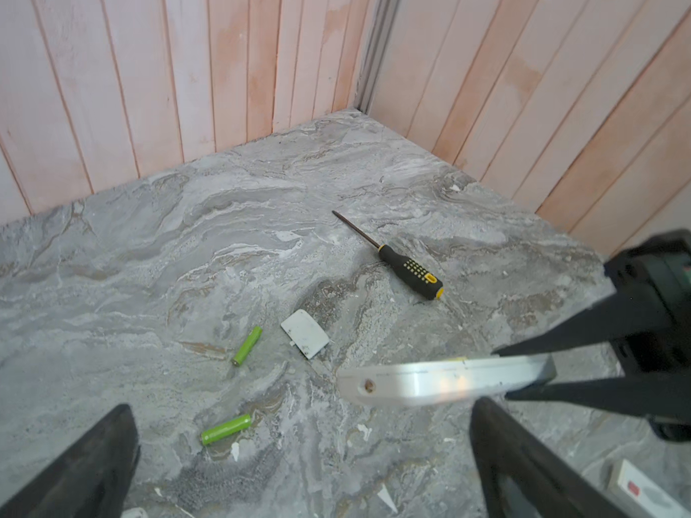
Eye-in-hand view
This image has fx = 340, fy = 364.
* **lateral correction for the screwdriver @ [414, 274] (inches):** right 5.8
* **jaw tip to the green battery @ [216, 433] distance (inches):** 9.2
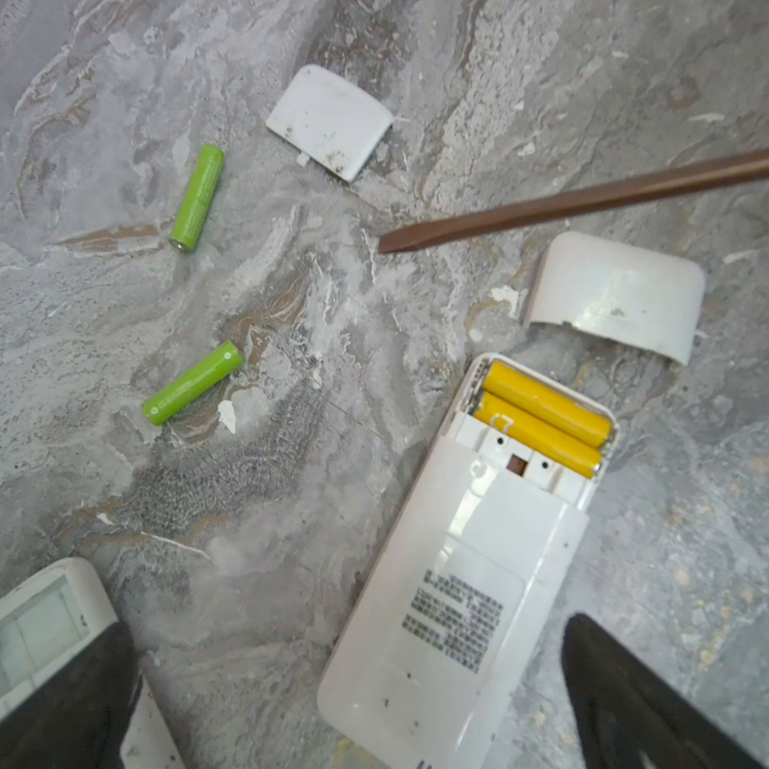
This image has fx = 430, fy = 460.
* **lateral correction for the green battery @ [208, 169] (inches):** left 2.2
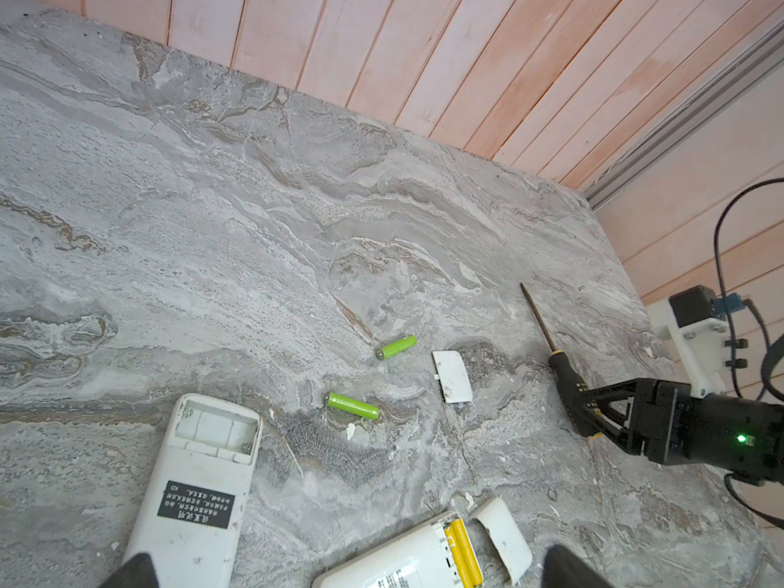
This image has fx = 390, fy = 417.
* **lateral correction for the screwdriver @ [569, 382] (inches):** right 9.8
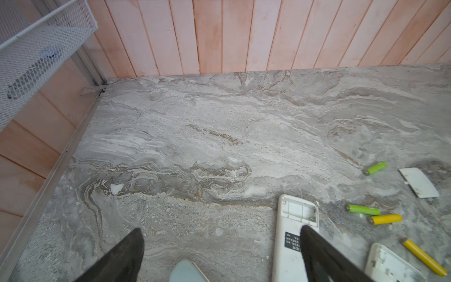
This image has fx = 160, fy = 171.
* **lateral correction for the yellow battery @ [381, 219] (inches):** right 9.2
